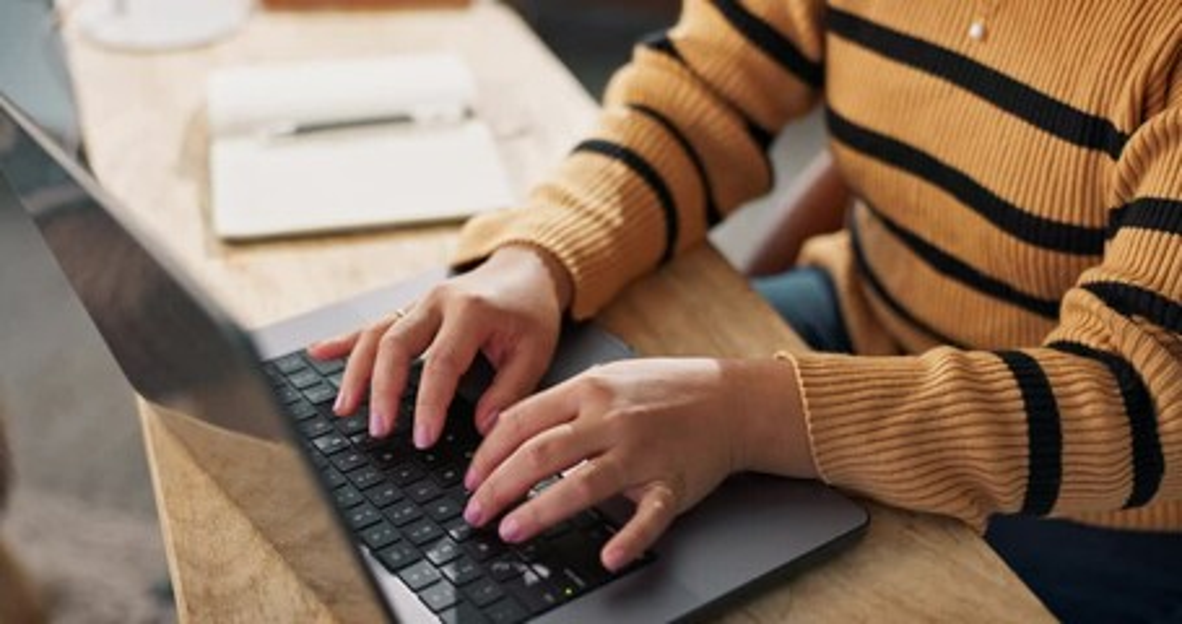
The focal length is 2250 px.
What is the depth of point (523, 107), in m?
1.296
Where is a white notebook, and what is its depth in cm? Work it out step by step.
Pixel: (349, 146)
Endpoints: (211, 152), (494, 141)
Size in the image = sqrt((494 - 211)^2 + (152 - 141)^2) = 283 px
Physical size: about 15.5 cm
Depth = focal length * physical size / size in the image = 2250 * 15.5 / 283 = 123.2 cm
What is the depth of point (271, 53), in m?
1.344
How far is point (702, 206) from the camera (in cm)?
116.7
